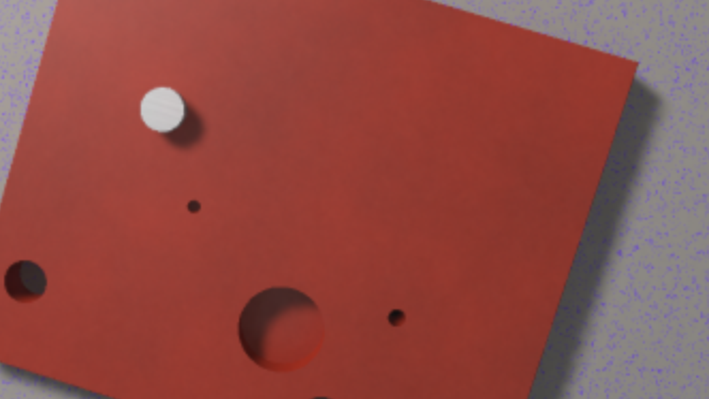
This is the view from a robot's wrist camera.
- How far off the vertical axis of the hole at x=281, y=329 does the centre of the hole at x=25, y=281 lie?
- 4 inches.
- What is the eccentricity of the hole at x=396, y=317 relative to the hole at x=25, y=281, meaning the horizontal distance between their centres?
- 5 inches.
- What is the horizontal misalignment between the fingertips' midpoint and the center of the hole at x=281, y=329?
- 1 inch.
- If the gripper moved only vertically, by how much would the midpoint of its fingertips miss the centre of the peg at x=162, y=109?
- 3 inches.
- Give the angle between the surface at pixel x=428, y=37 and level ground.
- 0°.
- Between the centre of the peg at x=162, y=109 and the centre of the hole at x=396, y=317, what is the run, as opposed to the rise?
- 4 inches.
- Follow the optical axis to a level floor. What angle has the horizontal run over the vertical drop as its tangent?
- 6°.
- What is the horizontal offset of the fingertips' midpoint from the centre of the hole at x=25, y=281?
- 4 inches.
